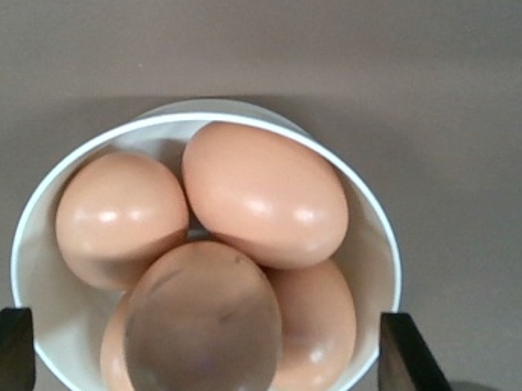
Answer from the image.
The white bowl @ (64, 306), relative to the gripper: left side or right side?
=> left
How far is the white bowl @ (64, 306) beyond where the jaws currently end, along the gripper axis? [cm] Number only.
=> 3.4
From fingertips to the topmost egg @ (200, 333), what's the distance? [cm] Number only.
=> 2.1
